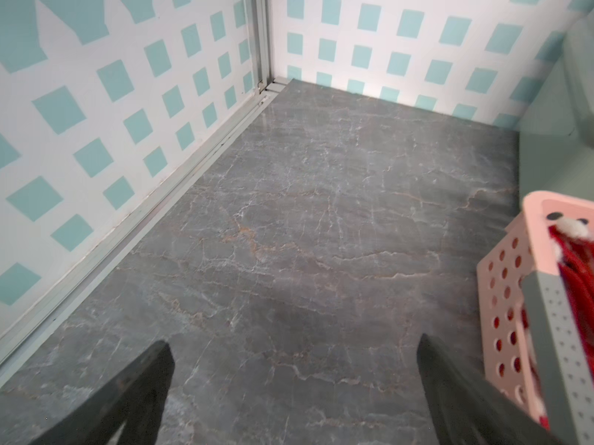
Need depth of the basket near (505, 293) from the camera. No need to be exact. Depth: 176 mm.
Is the spot at (379, 277) further away from the camera than the spot at (287, 155)? no
What's the depth to the spot at (262, 280)? No need to be exact. Depth: 219 mm.
dist the basket near (505, 293) to the spot at (287, 155)? No need to be exact. About 246 mm, straight-line.
Measure how far the spot at (262, 280) and the spot at (104, 306) are from each other. No need to be exact. That's roughly 129 mm.
